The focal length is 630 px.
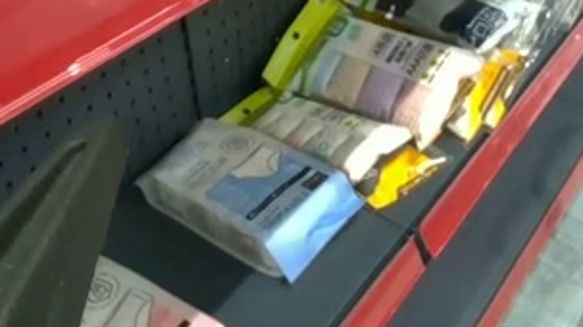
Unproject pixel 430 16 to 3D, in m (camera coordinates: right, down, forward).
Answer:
(0.168, -0.178, 0.758)

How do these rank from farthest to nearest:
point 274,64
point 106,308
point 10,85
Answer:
point 274,64 → point 106,308 → point 10,85

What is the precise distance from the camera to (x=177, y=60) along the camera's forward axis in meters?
0.733

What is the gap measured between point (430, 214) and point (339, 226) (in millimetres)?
100

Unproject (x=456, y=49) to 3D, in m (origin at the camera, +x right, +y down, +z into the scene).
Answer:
(0.192, -0.132, 0.724)

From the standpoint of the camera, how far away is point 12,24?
175mm

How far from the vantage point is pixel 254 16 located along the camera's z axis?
0.805 m

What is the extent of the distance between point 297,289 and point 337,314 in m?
0.045

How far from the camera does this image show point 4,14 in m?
0.173

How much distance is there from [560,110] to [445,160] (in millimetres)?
780

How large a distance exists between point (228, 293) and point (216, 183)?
11.2 cm

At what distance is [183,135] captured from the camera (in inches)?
30.69

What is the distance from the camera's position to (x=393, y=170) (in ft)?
2.241

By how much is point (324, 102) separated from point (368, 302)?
10.75 inches

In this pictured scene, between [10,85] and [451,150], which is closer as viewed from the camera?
[10,85]

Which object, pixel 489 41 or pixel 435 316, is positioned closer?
pixel 489 41

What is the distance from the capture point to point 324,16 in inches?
32.23

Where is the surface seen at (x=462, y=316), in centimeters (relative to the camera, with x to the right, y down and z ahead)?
(27.8, 24.8, 101.0)

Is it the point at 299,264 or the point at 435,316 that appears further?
the point at 435,316

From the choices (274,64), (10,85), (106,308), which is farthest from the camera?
(274,64)

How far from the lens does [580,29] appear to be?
89.7 cm

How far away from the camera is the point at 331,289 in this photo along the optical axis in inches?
23.34

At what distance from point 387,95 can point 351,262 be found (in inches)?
8.31
